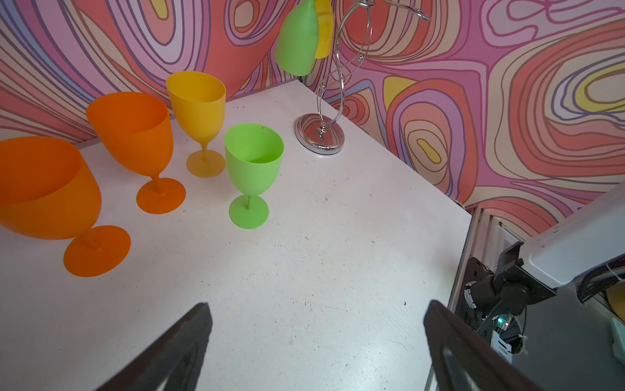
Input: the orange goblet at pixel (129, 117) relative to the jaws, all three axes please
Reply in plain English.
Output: 26.1 centimeters left, 3.7 centimeters up and 26.5 centimeters forward to reach the orange goblet at pixel (129, 117).
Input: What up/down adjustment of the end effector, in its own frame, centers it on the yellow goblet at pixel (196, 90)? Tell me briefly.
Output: It's 6.5 centimeters up in the gripper's frame.
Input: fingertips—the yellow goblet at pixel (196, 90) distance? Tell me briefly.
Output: It measures 41.1 centimeters.
